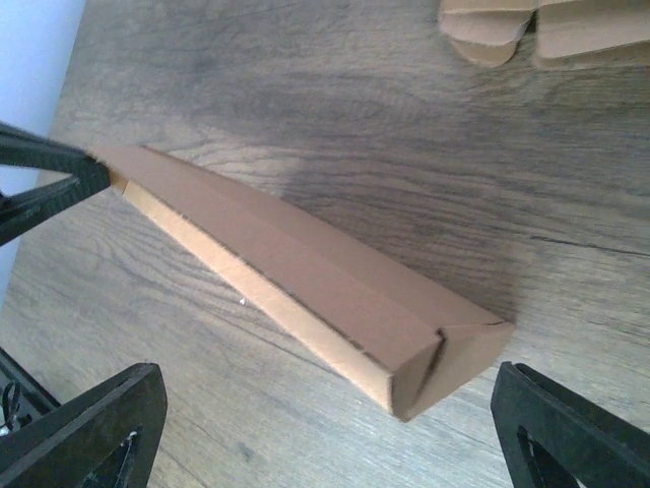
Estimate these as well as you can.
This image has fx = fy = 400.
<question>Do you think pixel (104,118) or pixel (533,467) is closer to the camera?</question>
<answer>Pixel (533,467) is closer to the camera.</answer>
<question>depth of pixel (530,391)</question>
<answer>That's 82 millimetres.</answer>
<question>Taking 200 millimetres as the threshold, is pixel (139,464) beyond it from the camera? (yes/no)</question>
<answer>No.</answer>
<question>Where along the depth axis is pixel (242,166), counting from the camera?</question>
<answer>That's 369 millimetres.</answer>
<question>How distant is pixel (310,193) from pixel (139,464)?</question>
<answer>The distance is about 252 millimetres.</answer>
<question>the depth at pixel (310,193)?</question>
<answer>Depth: 321 millimetres.</answer>
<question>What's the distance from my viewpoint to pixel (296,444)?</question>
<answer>The depth is 294 millimetres.</answer>
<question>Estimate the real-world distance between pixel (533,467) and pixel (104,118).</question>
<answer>Somewhere around 598 millimetres.</answer>
